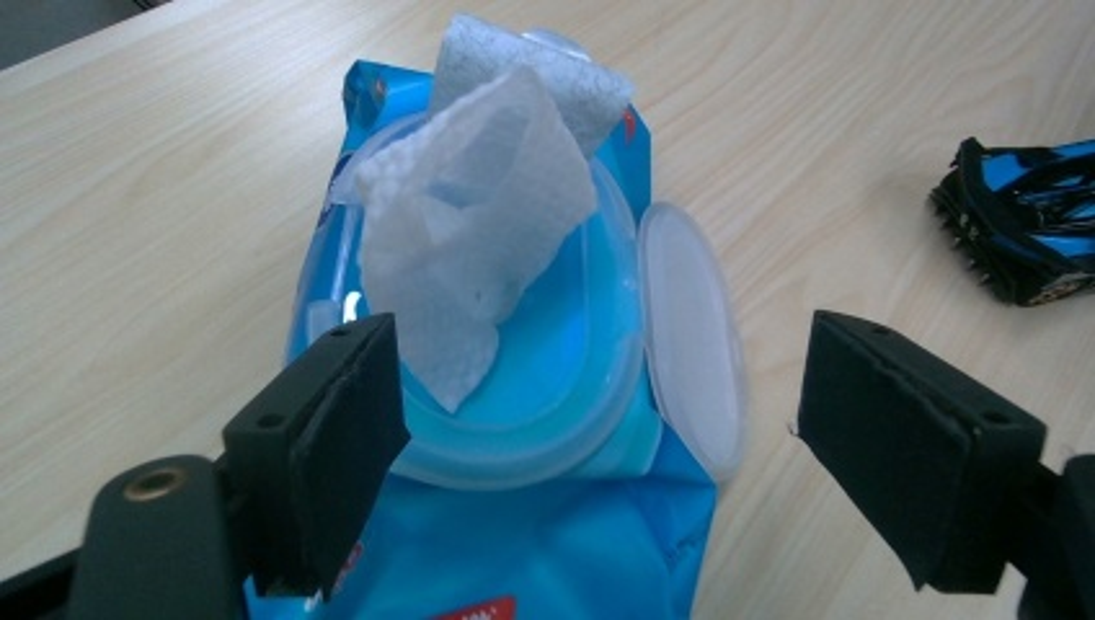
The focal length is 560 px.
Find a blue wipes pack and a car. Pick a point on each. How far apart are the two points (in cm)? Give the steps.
Blue wipes pack: pixel (541, 517), depth ≈ 14.0 cm
Car: pixel (1013, 197), depth ≈ 22.6 cm
Difference across the image ≈ 21.4 cm
Depth difference = 22.6 - 14.0 = 8.6 cm
Distance = √(difference across the image² + depth difference²) = √(21.4² + 8.6²) = 23.1 cm
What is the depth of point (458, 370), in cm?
12.0
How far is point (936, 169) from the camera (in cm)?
26.9
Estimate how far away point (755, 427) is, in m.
0.201
